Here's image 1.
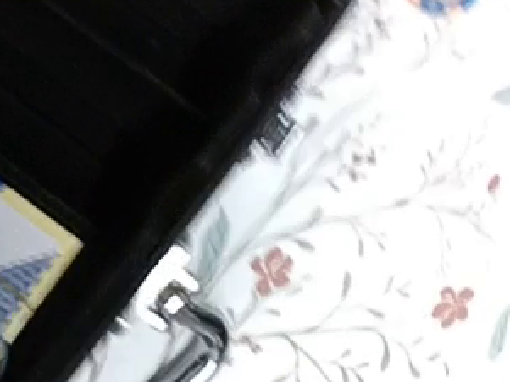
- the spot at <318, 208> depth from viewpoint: 19.4 cm
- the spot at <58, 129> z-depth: 15.9 cm
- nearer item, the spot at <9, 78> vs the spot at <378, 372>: The spot at <9, 78>
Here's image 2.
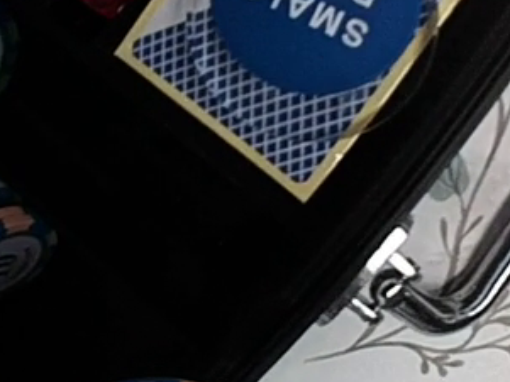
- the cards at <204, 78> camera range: 14.3 cm
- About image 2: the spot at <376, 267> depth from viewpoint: 13.7 cm
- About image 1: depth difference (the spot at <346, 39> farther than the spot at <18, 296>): 4.4 cm
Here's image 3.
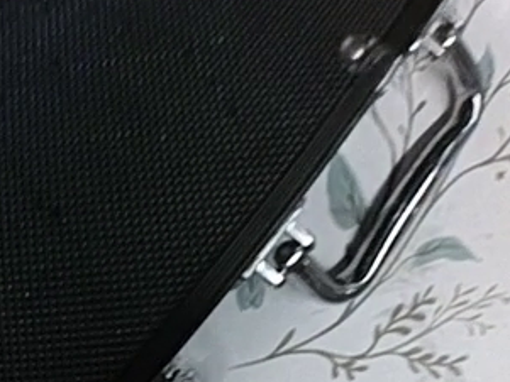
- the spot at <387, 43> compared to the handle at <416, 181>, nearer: The spot at <387, 43>
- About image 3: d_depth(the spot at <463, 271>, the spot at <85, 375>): 7.7 cm
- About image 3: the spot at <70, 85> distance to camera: 13.7 cm
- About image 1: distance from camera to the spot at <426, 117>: 20.1 cm
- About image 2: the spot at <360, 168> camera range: 13.7 cm
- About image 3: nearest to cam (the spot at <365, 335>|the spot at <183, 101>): The spot at <183, 101>
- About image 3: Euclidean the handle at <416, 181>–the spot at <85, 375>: 13.1 cm
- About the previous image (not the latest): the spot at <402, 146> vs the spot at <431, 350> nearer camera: The spot at <402, 146>
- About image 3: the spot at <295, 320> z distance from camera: 19.5 cm
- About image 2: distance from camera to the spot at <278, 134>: 14.0 cm
